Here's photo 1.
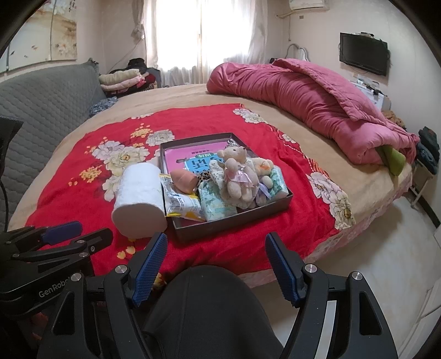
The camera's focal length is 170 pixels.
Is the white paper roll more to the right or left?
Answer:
left
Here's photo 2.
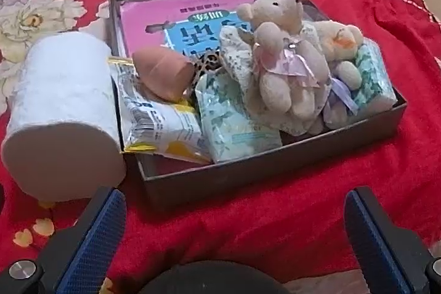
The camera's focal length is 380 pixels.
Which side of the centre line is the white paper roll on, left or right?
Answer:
left
